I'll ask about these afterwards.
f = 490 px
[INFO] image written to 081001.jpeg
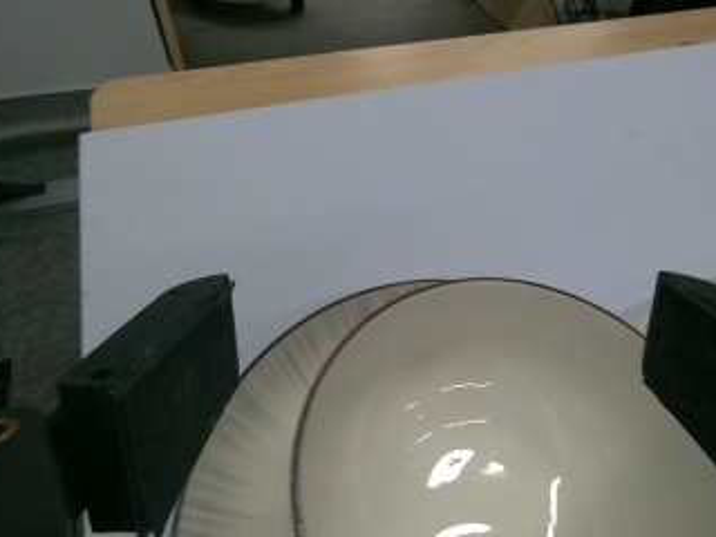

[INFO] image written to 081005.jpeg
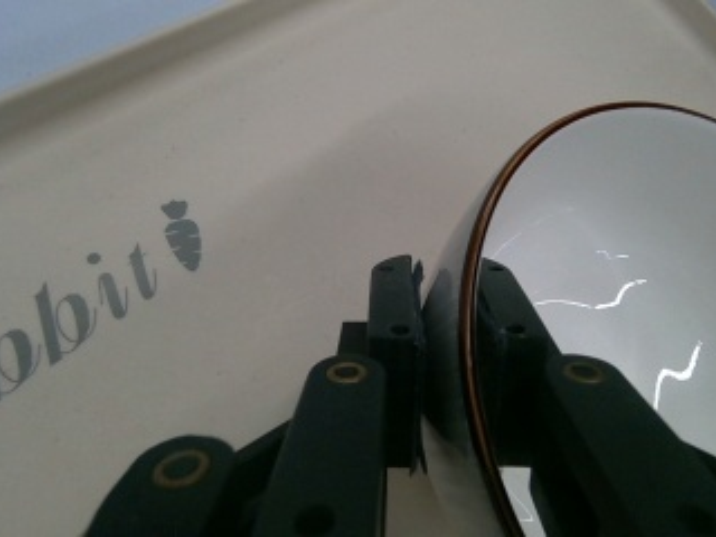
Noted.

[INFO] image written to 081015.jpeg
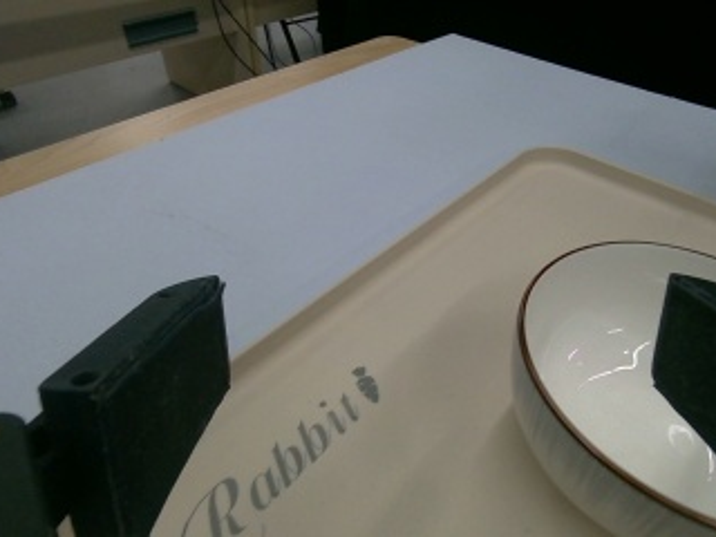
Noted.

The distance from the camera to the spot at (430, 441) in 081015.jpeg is 19.4 cm.
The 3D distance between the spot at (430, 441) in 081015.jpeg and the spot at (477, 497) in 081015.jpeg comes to 2.7 cm.
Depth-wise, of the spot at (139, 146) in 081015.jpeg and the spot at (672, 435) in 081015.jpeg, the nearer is the spot at (672, 435) in 081015.jpeg.
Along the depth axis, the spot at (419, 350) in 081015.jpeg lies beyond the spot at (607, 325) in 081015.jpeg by 3.2 cm.
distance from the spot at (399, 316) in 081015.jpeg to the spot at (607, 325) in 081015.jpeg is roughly 9.6 cm
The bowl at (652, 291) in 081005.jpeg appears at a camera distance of 11.2 cm.
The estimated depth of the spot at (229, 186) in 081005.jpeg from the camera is 13.6 cm.
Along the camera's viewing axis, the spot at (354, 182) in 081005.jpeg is 14.8 cm out.
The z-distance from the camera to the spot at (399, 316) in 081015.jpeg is 24.5 cm.
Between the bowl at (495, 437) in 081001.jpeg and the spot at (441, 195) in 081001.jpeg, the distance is 14.3 cm.
